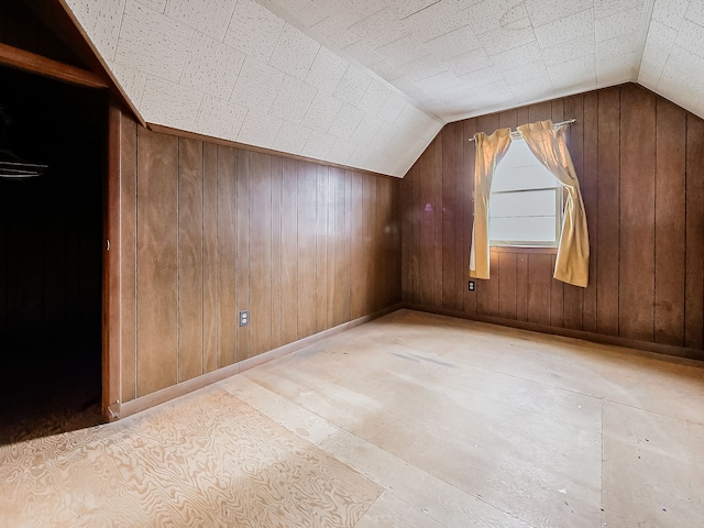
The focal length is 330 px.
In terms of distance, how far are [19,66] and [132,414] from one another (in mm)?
1823

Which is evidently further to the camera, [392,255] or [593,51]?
[392,255]

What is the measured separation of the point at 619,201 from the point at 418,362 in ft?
7.38

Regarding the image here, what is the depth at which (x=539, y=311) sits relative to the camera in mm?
3334

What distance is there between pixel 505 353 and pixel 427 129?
2.44 meters

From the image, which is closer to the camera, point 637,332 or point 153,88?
point 153,88

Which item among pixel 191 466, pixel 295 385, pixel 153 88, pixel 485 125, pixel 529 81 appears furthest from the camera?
pixel 485 125

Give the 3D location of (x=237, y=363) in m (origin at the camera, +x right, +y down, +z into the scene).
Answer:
(-0.85, 0.73, 2.44)

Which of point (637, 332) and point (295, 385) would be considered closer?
point (295, 385)

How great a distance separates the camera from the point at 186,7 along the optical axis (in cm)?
152

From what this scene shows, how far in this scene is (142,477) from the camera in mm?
1398

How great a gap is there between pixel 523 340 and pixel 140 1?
353 centimetres

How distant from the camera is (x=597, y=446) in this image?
5.22ft

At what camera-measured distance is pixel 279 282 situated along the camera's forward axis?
9.05 ft

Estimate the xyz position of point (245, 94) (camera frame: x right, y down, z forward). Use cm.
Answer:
(-66, -106, 206)

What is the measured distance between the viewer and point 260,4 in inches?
66.2

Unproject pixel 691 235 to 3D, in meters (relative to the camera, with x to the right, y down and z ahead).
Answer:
(2.68, -0.22, 2.61)

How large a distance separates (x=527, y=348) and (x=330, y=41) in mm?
2827

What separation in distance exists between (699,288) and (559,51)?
2139 mm

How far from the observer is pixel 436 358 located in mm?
2701

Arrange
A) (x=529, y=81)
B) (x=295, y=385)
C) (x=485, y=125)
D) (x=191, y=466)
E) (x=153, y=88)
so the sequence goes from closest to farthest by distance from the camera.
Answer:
(x=191, y=466)
(x=153, y=88)
(x=295, y=385)
(x=529, y=81)
(x=485, y=125)

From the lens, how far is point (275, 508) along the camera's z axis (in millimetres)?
1234

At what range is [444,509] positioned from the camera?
123cm
